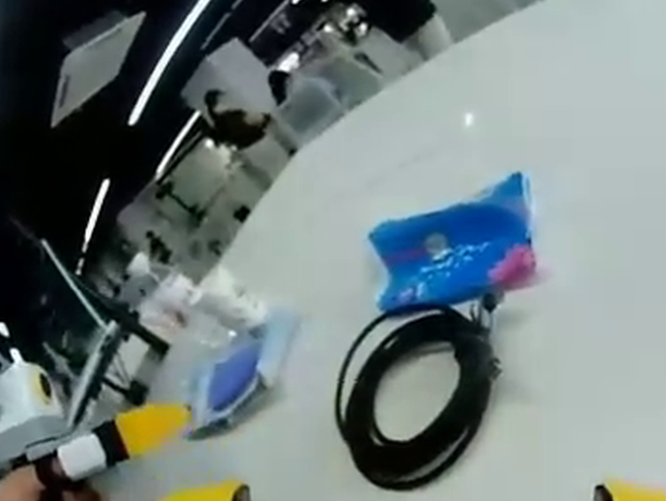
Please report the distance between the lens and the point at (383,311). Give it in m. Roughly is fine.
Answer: It's roughly 0.30 metres from the lens.
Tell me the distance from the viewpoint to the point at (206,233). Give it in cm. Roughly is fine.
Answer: The depth is 482 centimetres.
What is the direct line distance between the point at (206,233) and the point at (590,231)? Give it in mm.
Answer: Straight line: 4926 millimetres.
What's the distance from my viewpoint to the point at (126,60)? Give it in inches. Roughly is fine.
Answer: Looks like 144 inches.
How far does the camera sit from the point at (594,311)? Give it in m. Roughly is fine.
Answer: Close to 0.17 metres.
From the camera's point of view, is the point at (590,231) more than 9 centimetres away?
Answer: yes
